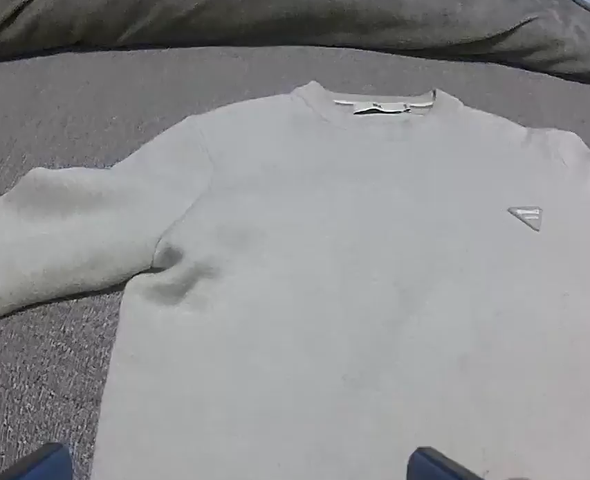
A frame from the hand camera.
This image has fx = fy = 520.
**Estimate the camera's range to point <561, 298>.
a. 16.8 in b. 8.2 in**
a. 16.8 in

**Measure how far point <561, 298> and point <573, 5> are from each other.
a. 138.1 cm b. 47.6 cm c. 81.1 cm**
c. 81.1 cm

